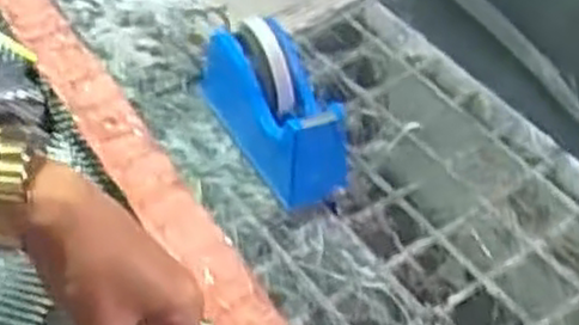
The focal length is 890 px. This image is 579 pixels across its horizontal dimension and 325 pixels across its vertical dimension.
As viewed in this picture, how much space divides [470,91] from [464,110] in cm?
2.3

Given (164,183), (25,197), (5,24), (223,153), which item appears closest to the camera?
(25,197)

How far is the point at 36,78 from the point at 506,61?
3.413 feet

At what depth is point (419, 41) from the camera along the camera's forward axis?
84.2 centimetres

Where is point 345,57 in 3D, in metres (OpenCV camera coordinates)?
(0.053, -0.099, 0.836)

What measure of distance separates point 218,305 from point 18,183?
0.573ft

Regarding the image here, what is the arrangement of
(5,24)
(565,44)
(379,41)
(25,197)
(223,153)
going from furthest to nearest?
(565,44), (379,41), (223,153), (5,24), (25,197)

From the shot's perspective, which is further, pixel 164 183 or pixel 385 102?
pixel 385 102

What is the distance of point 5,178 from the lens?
397mm

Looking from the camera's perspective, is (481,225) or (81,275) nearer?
(81,275)

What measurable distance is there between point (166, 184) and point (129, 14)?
0.32 meters

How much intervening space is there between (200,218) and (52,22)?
21.9cm

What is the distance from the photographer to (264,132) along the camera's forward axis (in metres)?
0.72

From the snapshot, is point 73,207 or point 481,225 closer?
point 73,207

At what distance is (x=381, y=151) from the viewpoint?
760 millimetres

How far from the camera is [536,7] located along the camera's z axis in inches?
60.97

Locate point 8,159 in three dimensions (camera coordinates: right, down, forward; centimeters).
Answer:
(-12.4, -0.1, 39.9)

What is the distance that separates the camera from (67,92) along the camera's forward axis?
0.63 m

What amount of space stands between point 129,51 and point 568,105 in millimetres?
875

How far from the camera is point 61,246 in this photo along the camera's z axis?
0.40m

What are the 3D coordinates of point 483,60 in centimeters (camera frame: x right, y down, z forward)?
(33.4, -17.6, 150.6)

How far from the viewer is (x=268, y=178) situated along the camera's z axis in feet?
2.34

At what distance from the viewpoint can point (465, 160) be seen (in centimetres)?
73.9
